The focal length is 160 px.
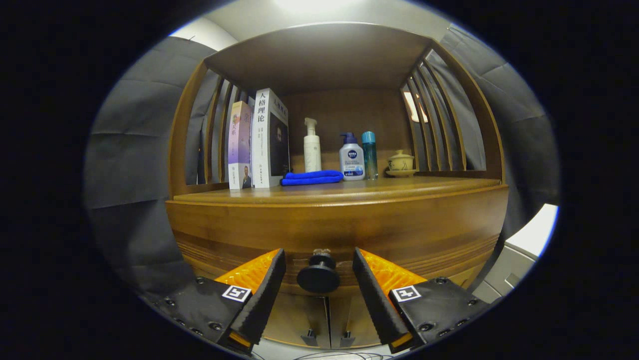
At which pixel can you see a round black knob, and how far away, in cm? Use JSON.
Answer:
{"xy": [318, 275], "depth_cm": 11.7}

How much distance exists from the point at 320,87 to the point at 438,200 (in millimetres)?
536

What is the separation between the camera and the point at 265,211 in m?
0.164

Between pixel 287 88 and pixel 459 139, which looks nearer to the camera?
pixel 459 139

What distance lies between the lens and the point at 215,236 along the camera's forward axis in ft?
0.570

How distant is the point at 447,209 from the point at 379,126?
428 millimetres

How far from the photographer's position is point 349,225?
0.156 m

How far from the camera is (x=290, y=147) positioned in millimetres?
508

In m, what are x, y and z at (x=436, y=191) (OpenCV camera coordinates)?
(0.124, 0.006, 0.150)

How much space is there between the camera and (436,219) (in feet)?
0.483

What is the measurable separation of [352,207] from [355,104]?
1.587 ft

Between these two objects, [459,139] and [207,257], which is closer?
[207,257]

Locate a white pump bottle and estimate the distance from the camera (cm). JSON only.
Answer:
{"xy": [311, 147], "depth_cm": 40.0}

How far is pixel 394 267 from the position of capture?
102 mm

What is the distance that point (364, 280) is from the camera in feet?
0.324

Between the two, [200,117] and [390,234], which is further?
[200,117]

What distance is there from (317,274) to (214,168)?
1.147ft

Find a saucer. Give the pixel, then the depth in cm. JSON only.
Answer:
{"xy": [401, 173], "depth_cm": 40.0}

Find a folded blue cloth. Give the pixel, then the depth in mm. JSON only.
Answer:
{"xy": [311, 177], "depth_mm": 352}

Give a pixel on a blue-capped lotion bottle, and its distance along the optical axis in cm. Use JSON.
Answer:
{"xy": [352, 157], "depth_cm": 39.1}

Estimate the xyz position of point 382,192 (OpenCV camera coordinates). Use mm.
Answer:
(61, 7, 162)

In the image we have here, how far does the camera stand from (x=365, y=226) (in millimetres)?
154

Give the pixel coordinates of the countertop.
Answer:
(349, 191)
